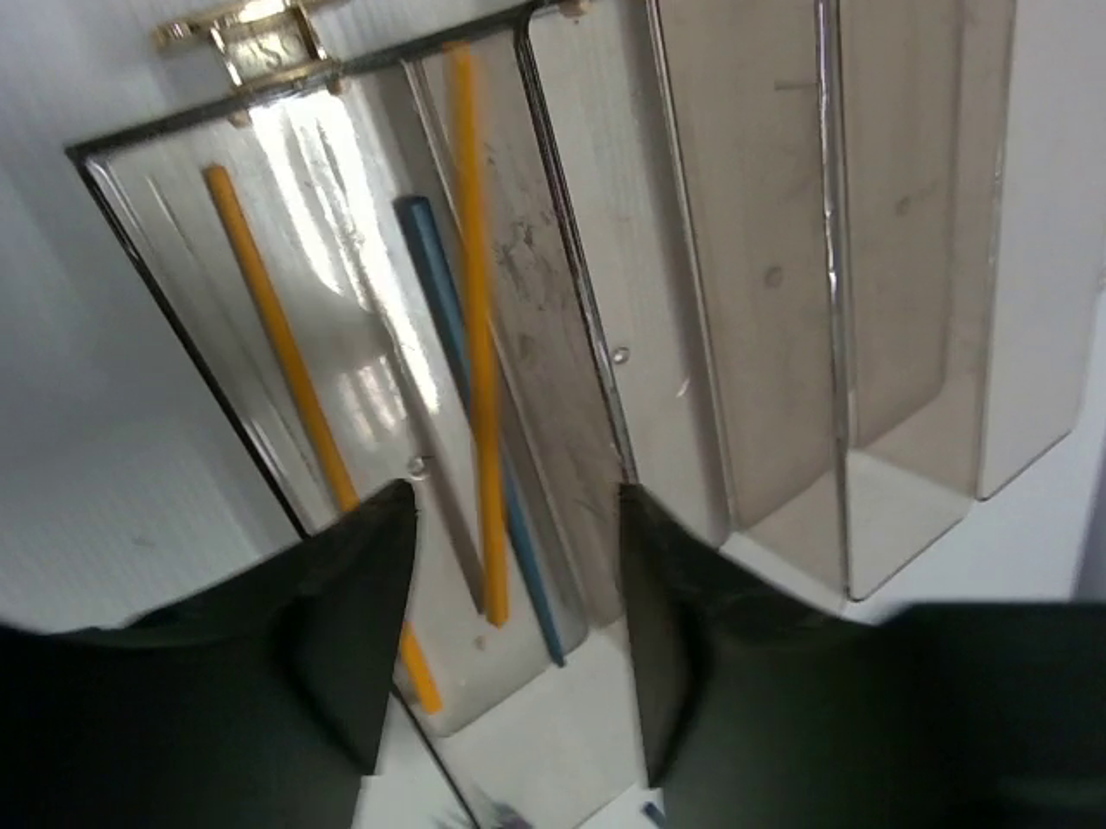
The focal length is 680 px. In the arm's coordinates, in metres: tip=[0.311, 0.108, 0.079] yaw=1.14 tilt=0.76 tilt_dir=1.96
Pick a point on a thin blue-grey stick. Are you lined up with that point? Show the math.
Thin blue-grey stick: at (412, 208)
Going straight down, the gripper lands at: (399, 410)
Offset right in the image ≈ 0.008 m
Offset up in the image ≈ 0.057 m
Image right, in the arm's axes = (cos(yaw), sin(yaw)) = (cos(1.14), sin(1.14)) = (0.418, 0.909)
Image up, in the arm's axes = (-sin(yaw), cos(yaw)) = (-0.909, 0.418)
Move = offset right * image right + offset up * image up = 0.008 * (0.418, 0.909) + 0.057 * (-0.909, 0.418) = (-0.048, 0.031) m
New position = tip + move = (0.311, 0.108) + (-0.048, 0.031) = (0.263, 0.139) m
Distance to move = sqrt((-0.048)^2 + 0.031^2) = 0.057 m
Lined up (within 0.02 m)? 0.057 >= 0.02, so no
